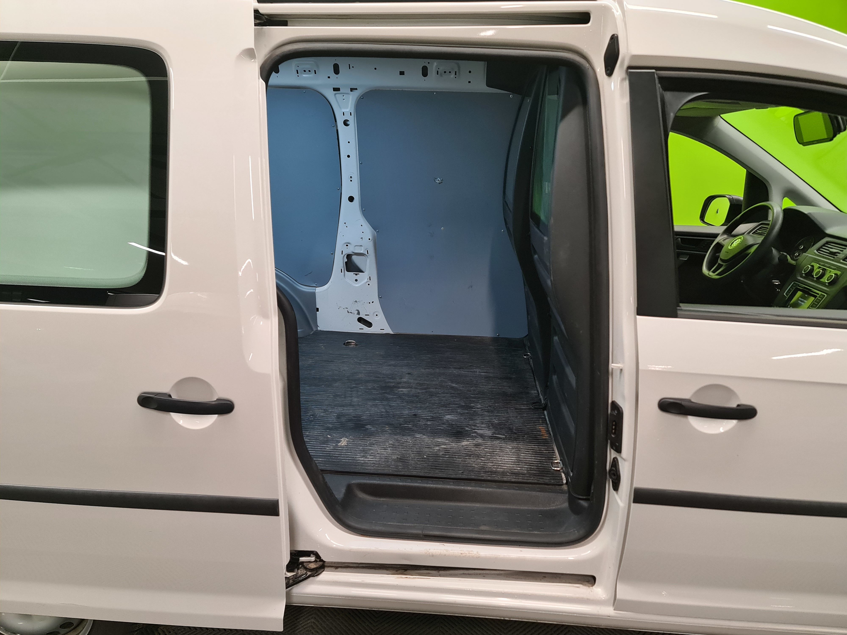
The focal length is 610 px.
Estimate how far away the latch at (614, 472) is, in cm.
136.5
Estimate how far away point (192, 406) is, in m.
1.177
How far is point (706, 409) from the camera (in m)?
1.228
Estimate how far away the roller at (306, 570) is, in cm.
144.6
